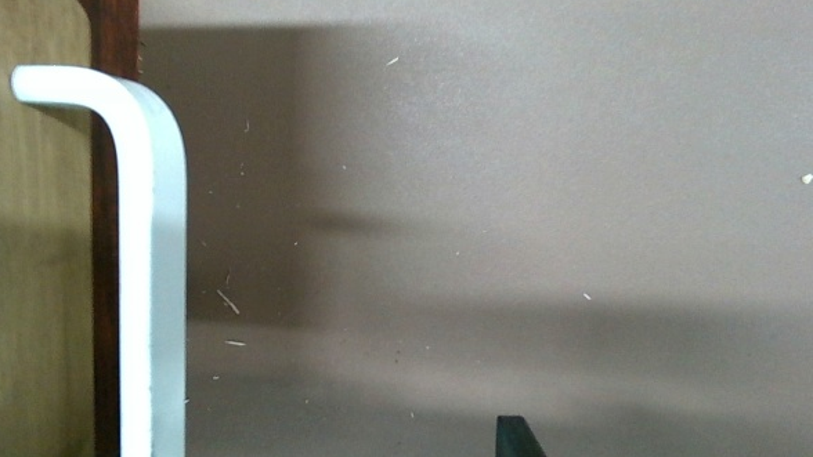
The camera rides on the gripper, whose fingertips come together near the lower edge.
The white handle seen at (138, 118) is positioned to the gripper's left.
